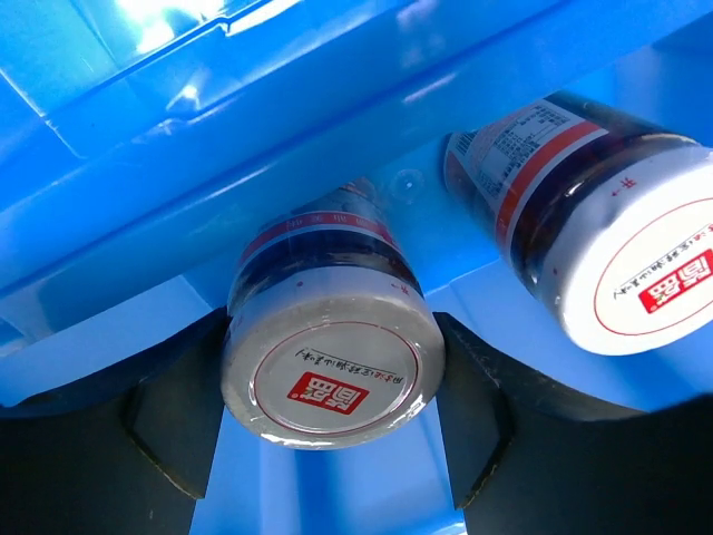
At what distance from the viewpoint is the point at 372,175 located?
0.189 metres

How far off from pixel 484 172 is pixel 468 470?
0.321 feet

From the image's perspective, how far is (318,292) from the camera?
0.103m

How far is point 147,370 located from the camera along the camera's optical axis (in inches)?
3.59

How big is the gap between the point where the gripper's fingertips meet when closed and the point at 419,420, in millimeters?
65

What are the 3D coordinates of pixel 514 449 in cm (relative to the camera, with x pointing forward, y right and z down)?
(7.3, 2.8, 3.0)

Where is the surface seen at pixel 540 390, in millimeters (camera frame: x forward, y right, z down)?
(80, 36, 22)

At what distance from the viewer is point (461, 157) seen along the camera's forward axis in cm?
16.9

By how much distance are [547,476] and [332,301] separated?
0.185 feet

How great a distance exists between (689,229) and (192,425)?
0.132m

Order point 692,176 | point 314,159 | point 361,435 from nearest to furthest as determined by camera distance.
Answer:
1. point 314,159
2. point 692,176
3. point 361,435

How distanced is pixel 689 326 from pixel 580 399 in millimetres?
81

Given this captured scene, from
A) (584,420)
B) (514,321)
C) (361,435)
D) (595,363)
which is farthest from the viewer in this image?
(514,321)

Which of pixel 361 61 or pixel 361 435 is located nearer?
pixel 361 61

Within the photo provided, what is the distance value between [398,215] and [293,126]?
0.137 m

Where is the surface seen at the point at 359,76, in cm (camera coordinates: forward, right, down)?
(6.8, 0.2, -3.0)

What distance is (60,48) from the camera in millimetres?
143

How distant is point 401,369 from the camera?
11.6cm

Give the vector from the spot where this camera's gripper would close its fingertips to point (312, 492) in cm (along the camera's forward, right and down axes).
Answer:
(3.1, -0.9, 7.5)

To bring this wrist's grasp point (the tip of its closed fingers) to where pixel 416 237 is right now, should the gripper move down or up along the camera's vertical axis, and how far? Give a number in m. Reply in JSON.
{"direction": "up", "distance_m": 0.033}

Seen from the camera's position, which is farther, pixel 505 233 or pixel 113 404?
pixel 505 233

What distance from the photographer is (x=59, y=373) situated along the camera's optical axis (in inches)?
4.66

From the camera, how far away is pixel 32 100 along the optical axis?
0.150 m

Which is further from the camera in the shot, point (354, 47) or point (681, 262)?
point (681, 262)

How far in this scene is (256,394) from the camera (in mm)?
114

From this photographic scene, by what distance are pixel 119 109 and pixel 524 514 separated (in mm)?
171

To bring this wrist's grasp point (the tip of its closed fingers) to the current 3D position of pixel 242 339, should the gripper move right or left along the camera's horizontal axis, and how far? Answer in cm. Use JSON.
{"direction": "left", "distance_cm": 2.0}
